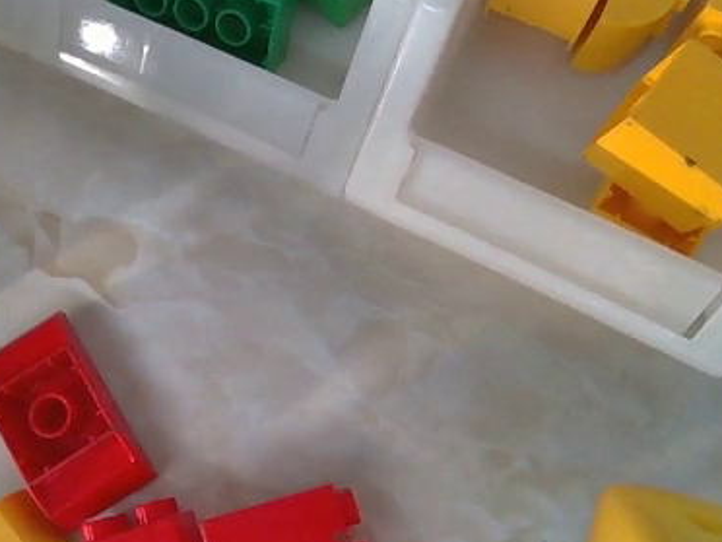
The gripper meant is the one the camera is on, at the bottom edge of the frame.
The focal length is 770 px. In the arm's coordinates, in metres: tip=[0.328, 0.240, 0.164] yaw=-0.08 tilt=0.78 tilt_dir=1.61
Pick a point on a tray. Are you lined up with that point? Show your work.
Tray: pixel (544, 239)
Where the gripper would land if it went straight down: (303, 508)
Error right in the image: about 0.070 m
Error up in the image: about 0.072 m
Image right, in the arm's axes = (cos(yaw), sin(yaw)) = (cos(-0.08), sin(-0.08)) = (0.997, -0.080)
Image up, in the arm's axes = (-sin(yaw), cos(yaw)) = (0.080, 0.997)
Move = error right * image right + error up * image up = 0.070 * (0.997, -0.080) + 0.072 * (0.080, 0.997) = (0.076, 0.066) m
Goal = tip + move = (0.328, 0.240) + (0.076, 0.066) = (0.404, 0.306) m
Length of the move = sqrt(0.076^2 + 0.066^2) = 0.101 m
Lined up (within 0.02 m)? 0.101 >= 0.02, so no
